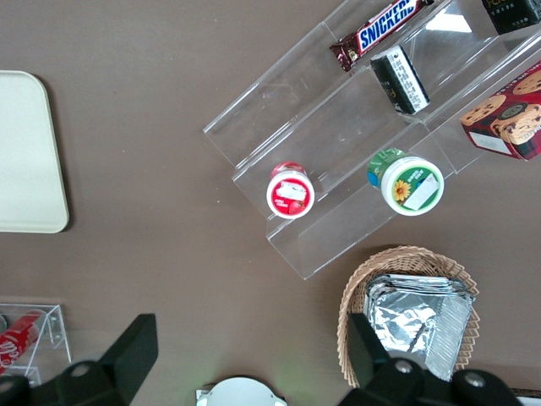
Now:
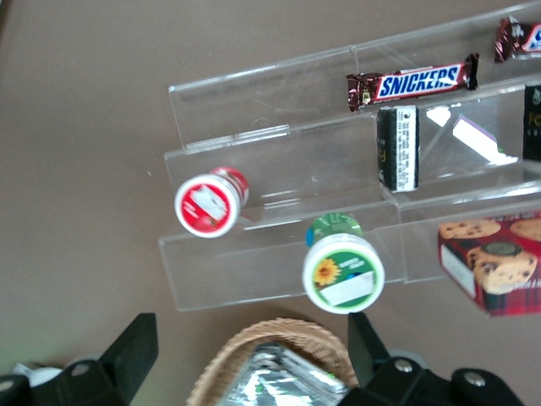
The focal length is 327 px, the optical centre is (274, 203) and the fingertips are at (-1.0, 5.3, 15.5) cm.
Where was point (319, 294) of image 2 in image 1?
[404, 207]
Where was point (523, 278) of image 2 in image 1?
[538, 122]
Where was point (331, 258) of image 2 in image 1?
[400, 179]
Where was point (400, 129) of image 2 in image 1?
[396, 68]
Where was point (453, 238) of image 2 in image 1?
[475, 122]
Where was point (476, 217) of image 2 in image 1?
[484, 98]
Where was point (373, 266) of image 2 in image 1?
[430, 169]
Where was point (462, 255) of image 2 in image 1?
[487, 130]
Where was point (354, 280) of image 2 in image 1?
[422, 185]
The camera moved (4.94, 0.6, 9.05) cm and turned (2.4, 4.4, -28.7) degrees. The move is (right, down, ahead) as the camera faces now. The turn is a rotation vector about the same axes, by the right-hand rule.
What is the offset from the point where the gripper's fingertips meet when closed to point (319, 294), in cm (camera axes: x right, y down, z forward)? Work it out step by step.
Same point in image 1: (404, 207)
Lens distortion: small
Without the rotation = (404, 207) rotated by (-2.4, -4.4, 28.7) degrees = (357, 275)
Disparity in x = 357 - 319 = 38 px
Pixels from centre = 357 - 274 = 83 px
Depth = (focal length * move right - pixels from centre * move ahead) / disparity = (327 * 4.94 - 83 * 9.05) / 38 = (1615.38 - 751.15) / 38 = 864.23 / 38 = 22.7 cm
Right of the camera = (x - centre x) * depth / focal length = (319 - 274) * 22.7 / 327 = 3.1 cm
Down from the camera = (y - centre y) * depth / focal length = (294 - 203) * 22.7 / 327 = 6.3 cm
Offset = (right, down, depth) - fingertips = (3.1, 6.3, 22.7) - (-1.0, 5.3, 15.5) = (4.1, 1.0, 7.2) cm
Would the fingertips close on that exact spot? no
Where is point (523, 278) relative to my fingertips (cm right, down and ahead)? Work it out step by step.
Same point in image 1: (538, 122)
Lens distortion: small
Without the rotation = (538, 122) rotated by (-2.4, -4.4, 28.7) degrees = (502, 262)
Disparity in x = 502 - 523 = -21 px
Pixels from centre = 502 - 274 = 228 px
Depth = (focal length * move right - pixels from centre * move ahead) / disparity = (327 * 4.94 - 228 * 9.05) / (-21) = (1615.38 - 2063.4) / (-21) = -448.02 / (-21) = 21.3 cm
Right of the camera ~ 16.4 cm
Down from the camera ~ 5.0 cm
Offset = (right, down, depth) - fingertips = (16.4, 5.0, 21.3) - (-1.0, 5.3, 15.5) = (17.4, -0.3, 5.8) cm
Would the fingertips close on that exact spot? no
